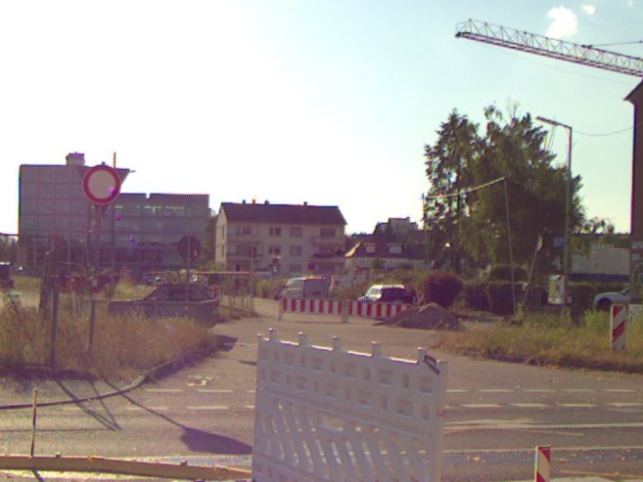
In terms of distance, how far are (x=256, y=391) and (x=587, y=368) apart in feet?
43.8

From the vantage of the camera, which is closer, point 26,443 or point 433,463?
point 26,443

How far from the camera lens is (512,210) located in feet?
204

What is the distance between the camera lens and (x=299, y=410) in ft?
19.4

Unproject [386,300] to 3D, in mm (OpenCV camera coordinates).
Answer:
(2476, 2408, 40692)

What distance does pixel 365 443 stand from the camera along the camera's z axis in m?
5.22

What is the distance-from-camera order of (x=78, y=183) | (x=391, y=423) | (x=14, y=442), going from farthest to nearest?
1. (x=78, y=183)
2. (x=14, y=442)
3. (x=391, y=423)

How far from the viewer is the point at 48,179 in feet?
46.8

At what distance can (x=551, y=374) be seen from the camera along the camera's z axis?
56.0 ft

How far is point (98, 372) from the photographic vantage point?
13369mm

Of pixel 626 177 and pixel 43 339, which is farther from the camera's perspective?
pixel 626 177

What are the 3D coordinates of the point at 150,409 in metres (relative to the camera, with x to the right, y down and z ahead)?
(-1.91, 1.79, 10.48)

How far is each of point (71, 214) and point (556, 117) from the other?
2625 centimetres

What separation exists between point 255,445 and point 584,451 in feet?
12.2

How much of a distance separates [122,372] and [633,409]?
660 centimetres

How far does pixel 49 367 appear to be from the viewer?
13.2m

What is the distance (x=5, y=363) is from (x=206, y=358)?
18.0ft

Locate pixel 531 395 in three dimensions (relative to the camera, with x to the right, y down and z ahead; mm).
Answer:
(2724, 2004, 13474)

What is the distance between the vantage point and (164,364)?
626 inches

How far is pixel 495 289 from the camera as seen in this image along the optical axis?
4883cm

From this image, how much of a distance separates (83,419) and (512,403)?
5693 mm

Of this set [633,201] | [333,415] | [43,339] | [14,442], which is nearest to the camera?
[333,415]

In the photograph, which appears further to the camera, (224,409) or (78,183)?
(78,183)
